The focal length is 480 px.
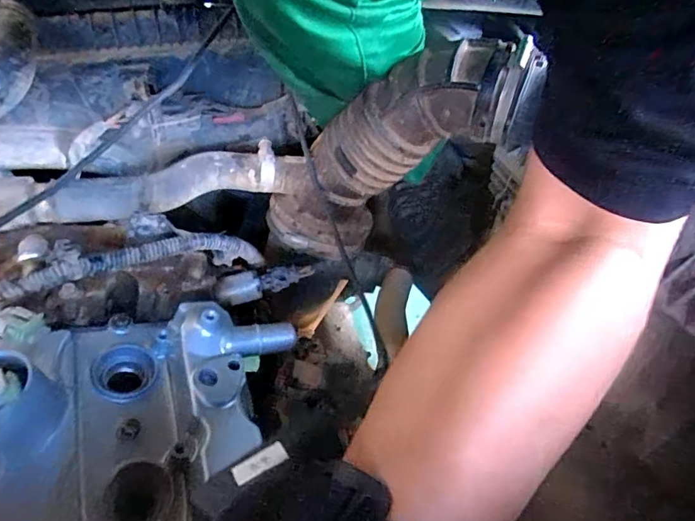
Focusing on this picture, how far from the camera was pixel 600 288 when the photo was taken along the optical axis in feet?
0.612

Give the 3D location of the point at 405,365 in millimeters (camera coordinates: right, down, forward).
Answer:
(26, 47, 217)

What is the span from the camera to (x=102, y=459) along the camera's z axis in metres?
0.308

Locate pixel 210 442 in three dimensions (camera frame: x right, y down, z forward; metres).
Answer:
(-0.084, 0.112, 0.295)

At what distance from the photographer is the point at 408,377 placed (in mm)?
210

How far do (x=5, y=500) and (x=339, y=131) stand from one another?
36.3 centimetres

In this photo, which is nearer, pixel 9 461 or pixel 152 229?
pixel 9 461

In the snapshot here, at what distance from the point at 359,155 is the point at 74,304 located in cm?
25.8

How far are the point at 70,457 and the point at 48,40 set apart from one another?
386mm

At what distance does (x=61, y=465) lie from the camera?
0.297 meters

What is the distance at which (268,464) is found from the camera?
0.210m

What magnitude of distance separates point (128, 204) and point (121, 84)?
0.149m

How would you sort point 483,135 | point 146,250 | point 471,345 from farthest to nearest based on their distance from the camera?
point 483,135 > point 146,250 > point 471,345

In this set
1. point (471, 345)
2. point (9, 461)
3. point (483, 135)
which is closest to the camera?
point (471, 345)

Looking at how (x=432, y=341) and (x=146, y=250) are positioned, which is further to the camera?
(x=146, y=250)

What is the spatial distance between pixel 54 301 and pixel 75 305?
0.049 feet

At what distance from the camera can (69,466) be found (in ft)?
0.978

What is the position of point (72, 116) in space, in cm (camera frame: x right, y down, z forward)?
(-27.6, -14.5, 48.1)

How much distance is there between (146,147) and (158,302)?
0.613ft

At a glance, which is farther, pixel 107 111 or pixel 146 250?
pixel 107 111

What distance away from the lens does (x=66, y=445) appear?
0.303 meters

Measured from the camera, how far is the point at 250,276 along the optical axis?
0.417 m

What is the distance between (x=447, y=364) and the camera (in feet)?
0.653
